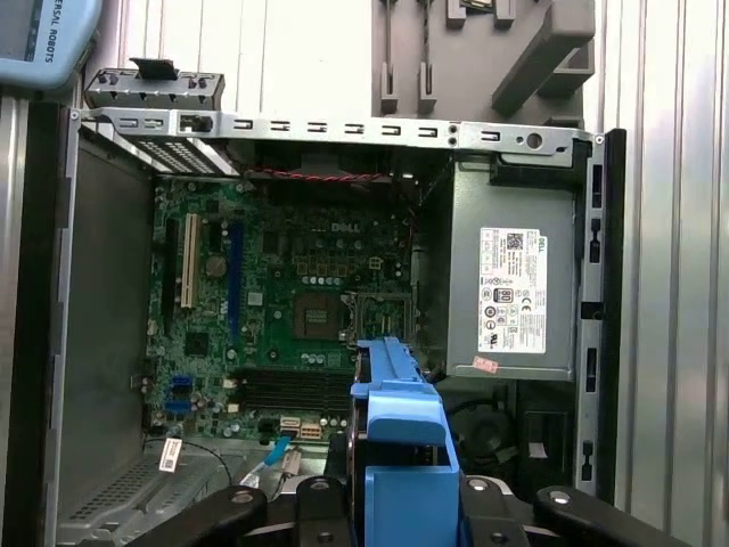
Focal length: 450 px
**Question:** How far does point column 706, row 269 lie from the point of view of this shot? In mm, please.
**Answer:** 444 mm

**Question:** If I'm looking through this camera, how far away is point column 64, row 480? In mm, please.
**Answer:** 303 mm

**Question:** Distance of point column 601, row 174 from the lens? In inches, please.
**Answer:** 10.8 in

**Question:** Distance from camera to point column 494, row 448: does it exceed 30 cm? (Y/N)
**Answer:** Y

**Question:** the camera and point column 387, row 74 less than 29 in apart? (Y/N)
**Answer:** Y

